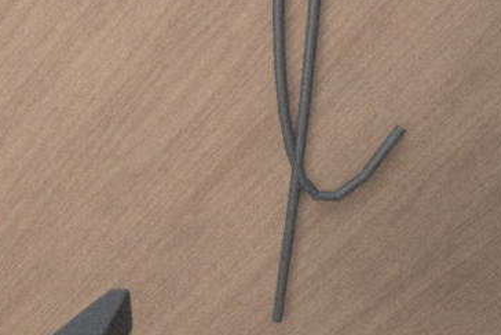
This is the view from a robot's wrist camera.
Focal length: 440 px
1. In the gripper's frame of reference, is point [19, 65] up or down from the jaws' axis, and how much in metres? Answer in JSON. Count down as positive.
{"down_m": -0.051}
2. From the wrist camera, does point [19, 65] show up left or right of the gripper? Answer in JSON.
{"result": "left"}
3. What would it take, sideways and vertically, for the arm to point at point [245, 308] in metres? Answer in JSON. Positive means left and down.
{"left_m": 0.026, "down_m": 0.096}
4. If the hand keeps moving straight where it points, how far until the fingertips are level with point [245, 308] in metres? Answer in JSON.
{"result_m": 0.131}
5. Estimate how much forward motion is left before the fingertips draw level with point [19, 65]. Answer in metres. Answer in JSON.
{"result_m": 0.132}
